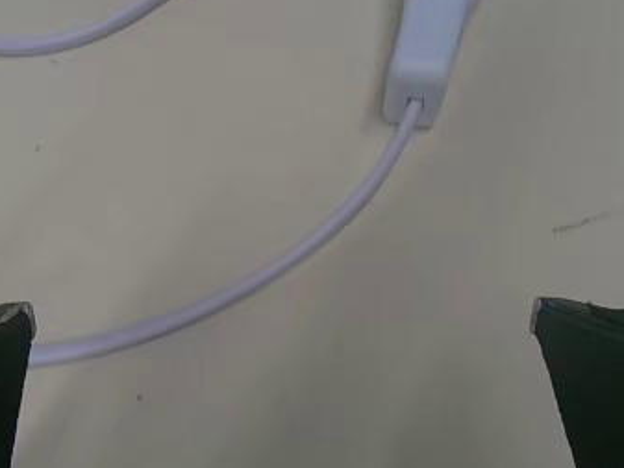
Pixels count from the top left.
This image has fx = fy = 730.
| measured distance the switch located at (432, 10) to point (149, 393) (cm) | 11.3 |
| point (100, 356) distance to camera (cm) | 16.1 |
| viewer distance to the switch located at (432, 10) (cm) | 18.2 |
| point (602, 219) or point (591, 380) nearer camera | point (591, 380) |
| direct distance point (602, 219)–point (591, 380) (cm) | 10.1 |
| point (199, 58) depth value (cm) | 20.7 |
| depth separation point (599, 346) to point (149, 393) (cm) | 6.7 |
